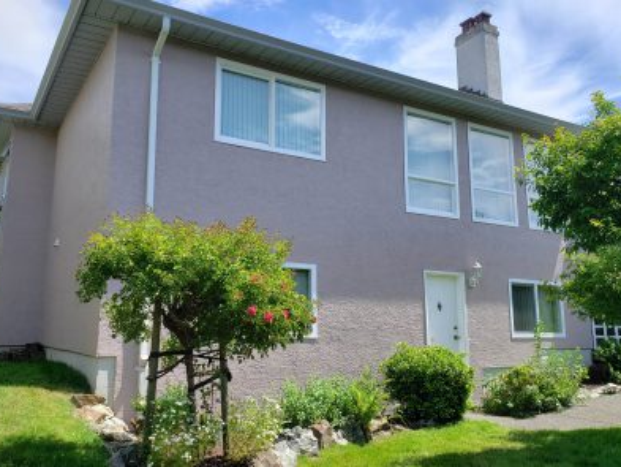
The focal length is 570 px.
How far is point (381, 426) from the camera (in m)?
8.781
